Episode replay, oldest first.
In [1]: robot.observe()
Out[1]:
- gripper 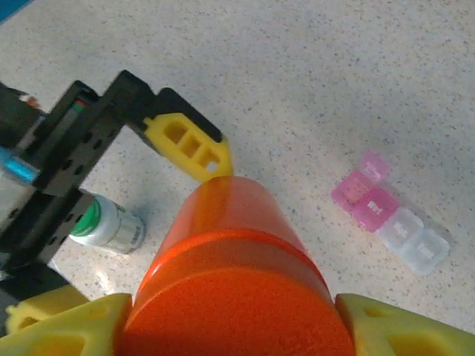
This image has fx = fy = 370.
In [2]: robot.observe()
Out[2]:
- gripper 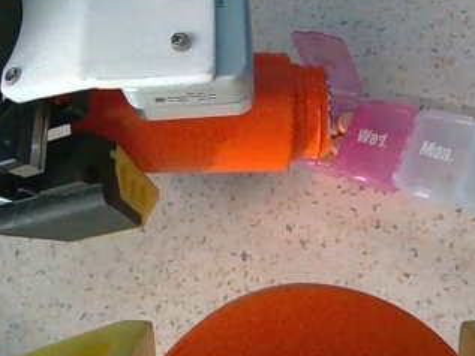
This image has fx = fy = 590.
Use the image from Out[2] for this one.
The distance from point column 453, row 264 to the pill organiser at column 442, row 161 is 44 mm.
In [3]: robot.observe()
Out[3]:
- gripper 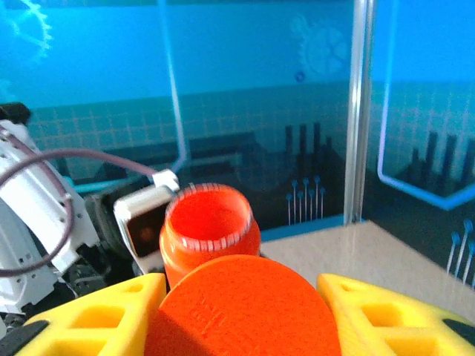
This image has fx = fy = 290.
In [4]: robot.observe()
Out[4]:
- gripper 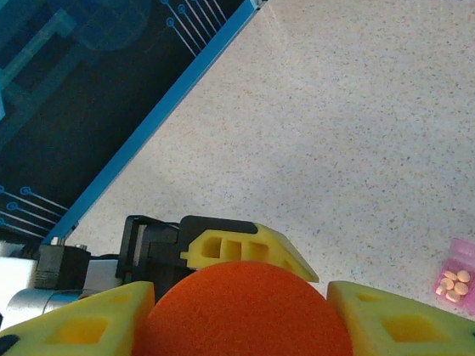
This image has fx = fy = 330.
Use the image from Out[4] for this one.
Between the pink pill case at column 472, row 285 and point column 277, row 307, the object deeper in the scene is the pink pill case at column 472, row 285.
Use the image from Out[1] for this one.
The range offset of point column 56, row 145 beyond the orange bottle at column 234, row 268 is 102 mm.
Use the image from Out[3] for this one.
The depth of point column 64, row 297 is 440 mm.
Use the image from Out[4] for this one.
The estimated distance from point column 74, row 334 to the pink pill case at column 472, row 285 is 347 mm.
